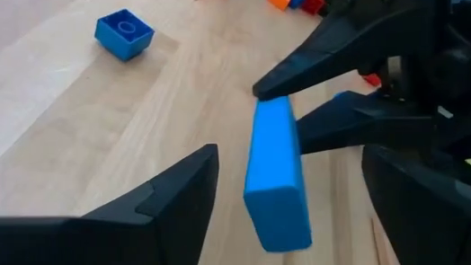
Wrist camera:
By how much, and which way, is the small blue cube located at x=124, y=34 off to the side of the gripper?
Something like 0.123 metres to the left.
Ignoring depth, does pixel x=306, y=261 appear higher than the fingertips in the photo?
No.
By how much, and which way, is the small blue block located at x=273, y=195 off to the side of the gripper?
Something like 0.007 metres to the left.
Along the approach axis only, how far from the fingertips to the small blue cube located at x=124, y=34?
0.147 metres forward.
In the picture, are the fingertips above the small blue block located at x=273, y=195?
Yes.
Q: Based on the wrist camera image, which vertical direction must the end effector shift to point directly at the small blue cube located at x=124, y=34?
Head up to aim at the small blue cube located at x=124, y=34.
